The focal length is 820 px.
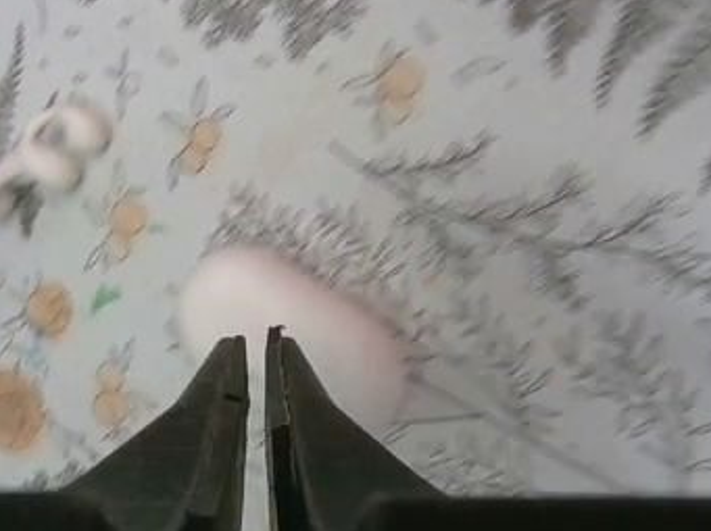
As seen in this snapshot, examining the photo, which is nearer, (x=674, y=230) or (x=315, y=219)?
(x=674, y=230)

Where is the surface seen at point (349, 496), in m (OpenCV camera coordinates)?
(-0.001, 0.022, 0.079)

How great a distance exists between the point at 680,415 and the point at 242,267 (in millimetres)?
115

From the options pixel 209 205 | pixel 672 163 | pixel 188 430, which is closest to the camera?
pixel 188 430

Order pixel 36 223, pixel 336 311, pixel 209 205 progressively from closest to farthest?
1. pixel 336 311
2. pixel 209 205
3. pixel 36 223

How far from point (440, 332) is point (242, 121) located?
8.2 centimetres

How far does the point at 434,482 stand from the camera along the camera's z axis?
0.08 metres

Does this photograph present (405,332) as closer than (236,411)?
No

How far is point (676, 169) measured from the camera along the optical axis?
0.653ft

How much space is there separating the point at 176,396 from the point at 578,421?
0.422 ft

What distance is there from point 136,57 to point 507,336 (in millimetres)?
138

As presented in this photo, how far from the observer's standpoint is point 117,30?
0.25m

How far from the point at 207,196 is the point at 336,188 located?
0.04 metres

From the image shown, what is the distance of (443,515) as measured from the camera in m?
0.04

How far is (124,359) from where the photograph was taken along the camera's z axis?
9.95 inches

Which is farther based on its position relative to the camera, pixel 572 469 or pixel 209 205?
pixel 209 205

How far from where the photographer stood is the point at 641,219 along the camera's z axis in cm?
20.2

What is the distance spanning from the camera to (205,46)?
239mm

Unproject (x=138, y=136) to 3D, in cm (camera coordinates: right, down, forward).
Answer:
(-6.7, -4.0, 24.7)

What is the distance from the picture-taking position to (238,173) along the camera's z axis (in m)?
0.24

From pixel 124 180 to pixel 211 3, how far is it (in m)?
0.06

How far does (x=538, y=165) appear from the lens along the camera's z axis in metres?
0.21

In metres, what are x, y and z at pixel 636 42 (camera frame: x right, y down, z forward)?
(0.066, -0.053, 0.201)
